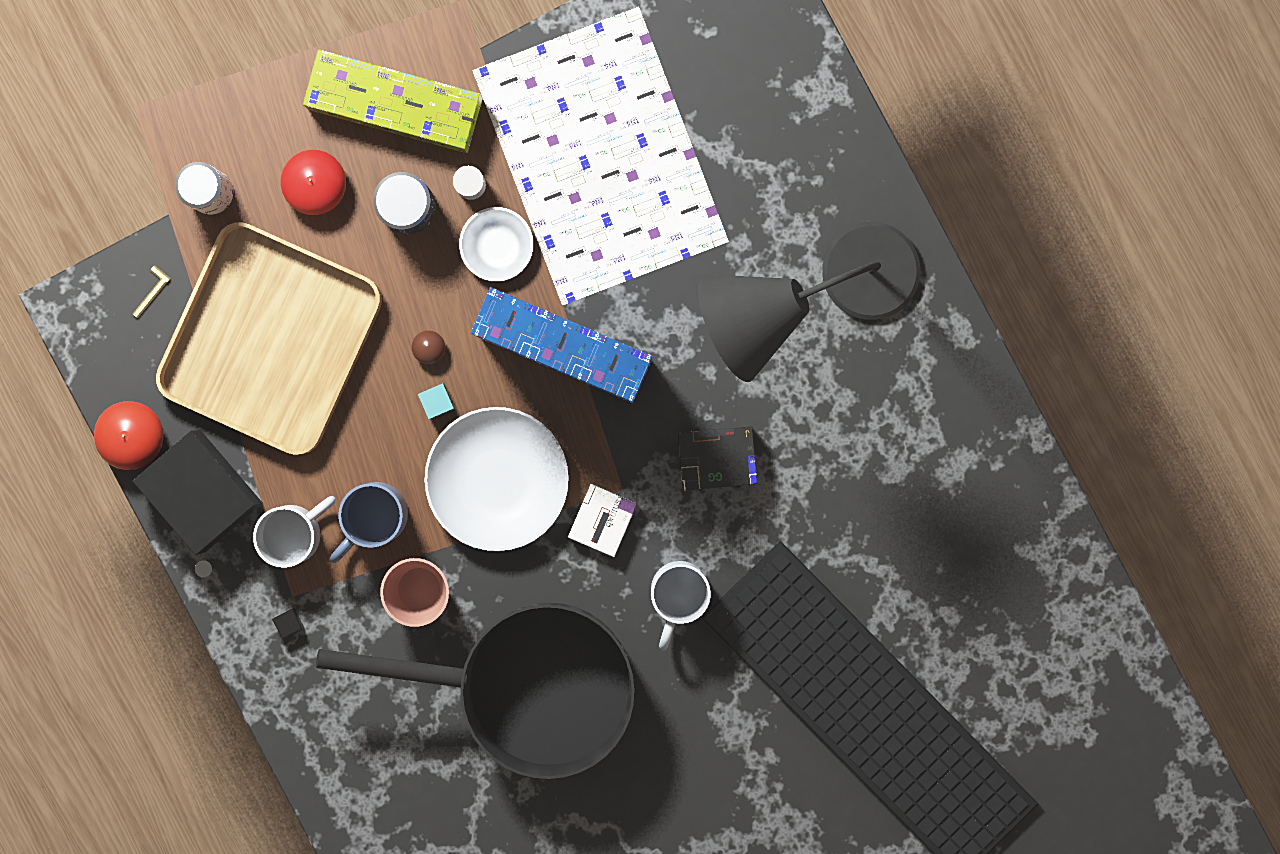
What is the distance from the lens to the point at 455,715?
14.290ft

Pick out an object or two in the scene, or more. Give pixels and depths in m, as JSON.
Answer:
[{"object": "keyboard", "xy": [868, 708], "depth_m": 4.342}, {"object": "can", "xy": [404, 203], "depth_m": 4.233}]

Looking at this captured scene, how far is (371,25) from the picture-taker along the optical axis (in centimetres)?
499.5

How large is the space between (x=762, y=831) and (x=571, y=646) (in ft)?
1.029

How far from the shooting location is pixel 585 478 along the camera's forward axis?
4355 mm

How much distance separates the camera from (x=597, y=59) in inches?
171.44

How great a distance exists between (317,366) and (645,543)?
1.441 feet

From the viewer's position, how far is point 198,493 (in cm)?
426.0

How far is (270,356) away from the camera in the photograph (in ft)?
14.278

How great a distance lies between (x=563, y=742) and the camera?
14.277ft

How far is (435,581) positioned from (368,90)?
1.906 feet

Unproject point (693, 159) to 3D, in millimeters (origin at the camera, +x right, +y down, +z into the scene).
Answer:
(63, -315, 4355)

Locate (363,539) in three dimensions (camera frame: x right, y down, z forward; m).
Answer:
(-0.325, 0.132, 4.341)

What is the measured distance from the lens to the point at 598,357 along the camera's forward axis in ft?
13.404

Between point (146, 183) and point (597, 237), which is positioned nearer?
point (597, 237)

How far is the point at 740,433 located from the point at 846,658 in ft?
0.967

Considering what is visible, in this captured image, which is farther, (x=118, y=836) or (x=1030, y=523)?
(x=118, y=836)
